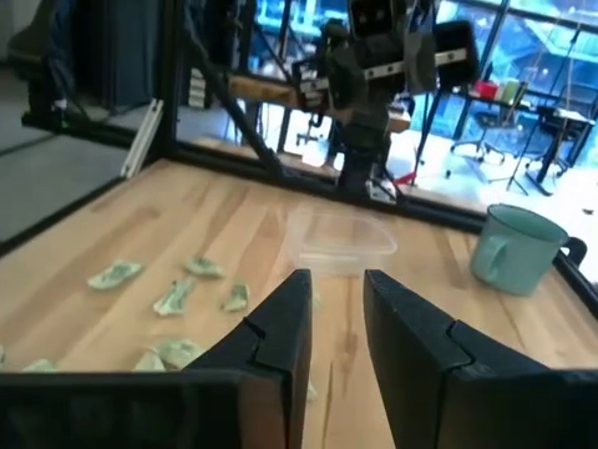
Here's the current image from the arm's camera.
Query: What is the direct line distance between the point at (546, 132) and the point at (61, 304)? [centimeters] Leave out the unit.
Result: 437
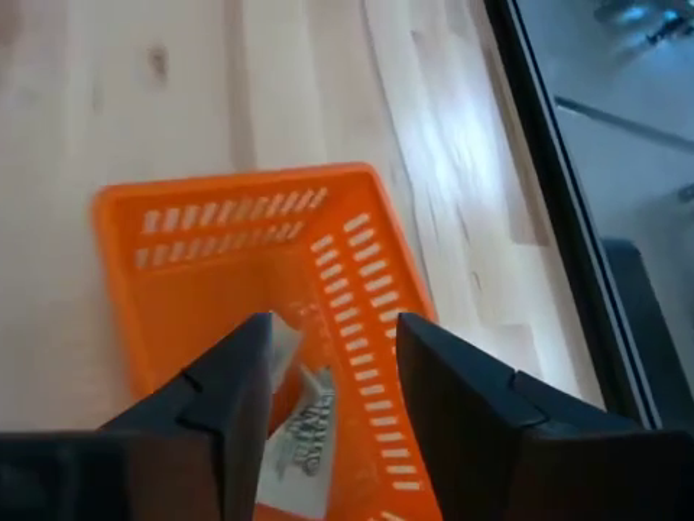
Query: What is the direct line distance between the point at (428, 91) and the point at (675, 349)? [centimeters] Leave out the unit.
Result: 219
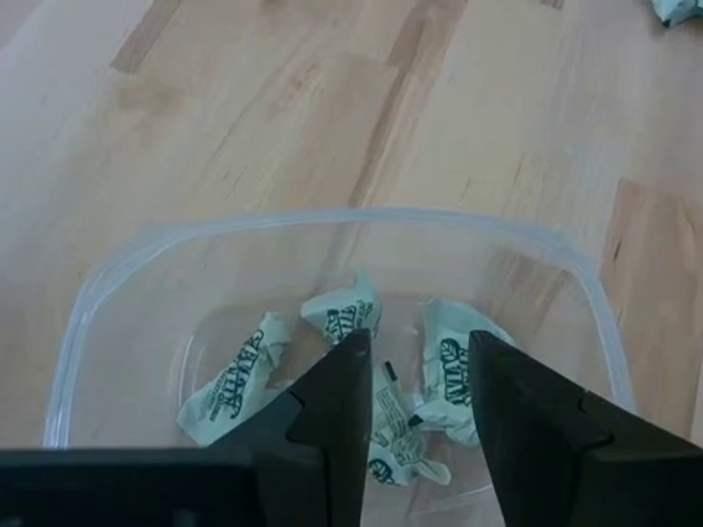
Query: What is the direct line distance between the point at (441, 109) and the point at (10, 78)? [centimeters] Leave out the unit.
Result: 18
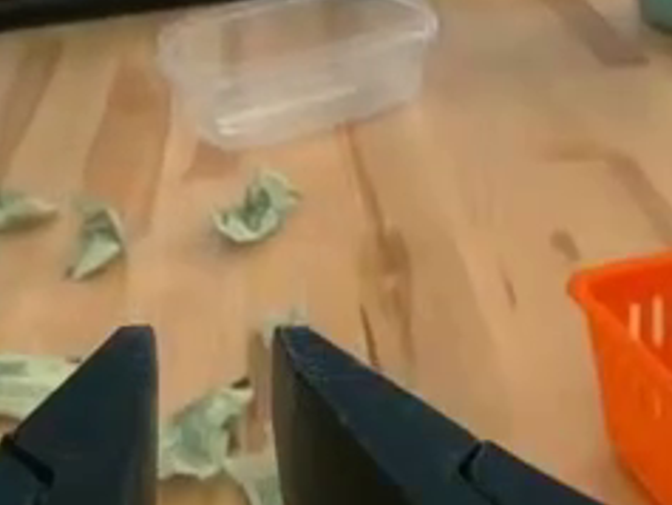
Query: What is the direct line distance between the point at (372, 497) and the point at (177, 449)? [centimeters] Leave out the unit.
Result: 22
